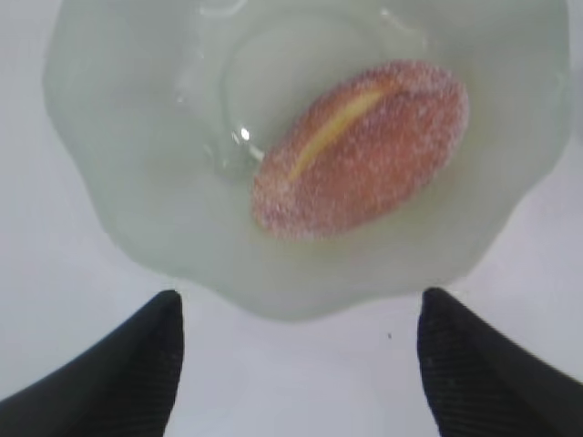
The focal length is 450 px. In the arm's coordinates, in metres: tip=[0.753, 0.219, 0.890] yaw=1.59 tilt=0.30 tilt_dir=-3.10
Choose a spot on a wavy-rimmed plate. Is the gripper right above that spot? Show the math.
Wavy-rimmed plate: at (137, 182)
Where the gripper would land: (298, 247)
Gap right in the image ≈ -0.087 m
Gap up in the image ≈ 0.034 m
Image right, in the arm's axes = (cos(yaw), sin(yaw)) = (cos(1.59), sin(1.59)) = (-0.019, 1.000)
Image up, in the arm's axes = (-sin(yaw), cos(yaw)) = (-1.000, -0.019)
Move = gap right * image right + gap up * image up = -0.087 * (-0.019, 1.000) + 0.034 * (-1.000, -0.019) = (-0.032, -0.088) m
Target = tip + move = (0.753, 0.219) + (-0.032, -0.088) = (0.721, 0.131) m
Length of the move = sqrt((-0.032)^2 + (-0.088)^2) = 0.094 m
Lined up (within 0.02 m)? 0.094 >= 0.02, so no
